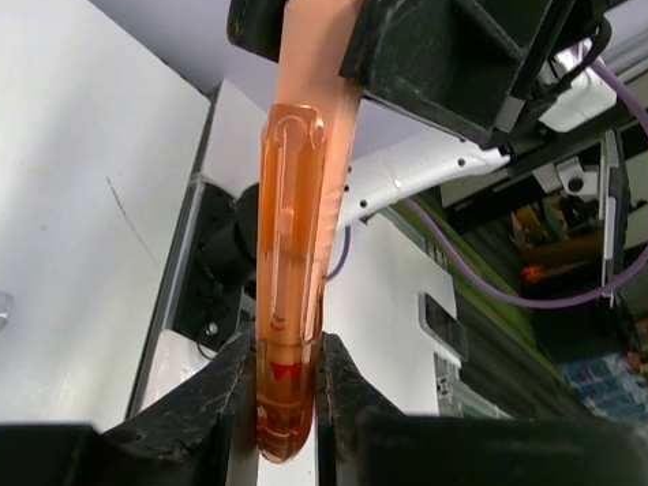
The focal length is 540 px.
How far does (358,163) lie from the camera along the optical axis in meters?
0.509

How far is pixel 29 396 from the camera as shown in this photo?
38.6 cm

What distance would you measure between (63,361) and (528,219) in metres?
4.292

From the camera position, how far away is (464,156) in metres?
0.501

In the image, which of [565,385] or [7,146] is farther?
[565,385]

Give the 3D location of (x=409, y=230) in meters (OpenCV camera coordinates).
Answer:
(0.163, -0.023, 1.027)

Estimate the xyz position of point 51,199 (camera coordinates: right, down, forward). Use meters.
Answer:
(-0.242, -0.038, 0.471)

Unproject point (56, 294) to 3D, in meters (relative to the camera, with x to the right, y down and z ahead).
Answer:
(-0.223, 0.043, 0.438)

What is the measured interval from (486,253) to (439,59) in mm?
3784

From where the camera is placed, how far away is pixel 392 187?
0.499 m

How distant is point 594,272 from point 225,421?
420.1 cm

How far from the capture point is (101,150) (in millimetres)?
540

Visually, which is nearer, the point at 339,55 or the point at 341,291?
the point at 339,55

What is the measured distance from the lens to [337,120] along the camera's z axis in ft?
0.303

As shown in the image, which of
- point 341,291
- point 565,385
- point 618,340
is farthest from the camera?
point 565,385

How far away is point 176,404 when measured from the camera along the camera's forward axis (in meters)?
0.087

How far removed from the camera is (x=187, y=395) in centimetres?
9.2

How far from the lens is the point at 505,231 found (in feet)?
14.165

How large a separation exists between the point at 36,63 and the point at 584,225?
434.8 centimetres

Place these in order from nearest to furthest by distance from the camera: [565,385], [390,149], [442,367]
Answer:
[390,149] → [442,367] → [565,385]

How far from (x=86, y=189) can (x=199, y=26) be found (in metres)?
0.293

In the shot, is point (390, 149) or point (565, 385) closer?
point (390, 149)
